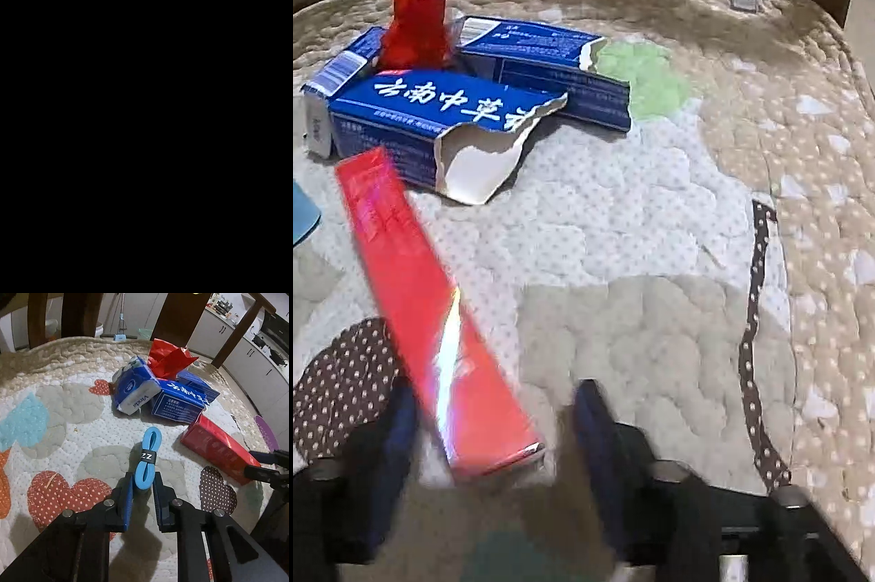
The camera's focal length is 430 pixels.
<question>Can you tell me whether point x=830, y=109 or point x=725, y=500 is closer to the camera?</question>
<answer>point x=725, y=500</answer>
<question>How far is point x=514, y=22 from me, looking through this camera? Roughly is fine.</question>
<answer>~0.21 m</answer>
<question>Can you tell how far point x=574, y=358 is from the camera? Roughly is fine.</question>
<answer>~0.15 m</answer>
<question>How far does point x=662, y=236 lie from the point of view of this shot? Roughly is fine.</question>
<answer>~0.17 m</answer>
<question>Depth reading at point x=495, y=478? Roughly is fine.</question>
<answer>~0.13 m</answer>
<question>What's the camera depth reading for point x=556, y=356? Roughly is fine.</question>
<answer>~0.15 m</answer>
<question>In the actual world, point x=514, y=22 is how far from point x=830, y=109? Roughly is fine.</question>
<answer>~0.18 m</answer>
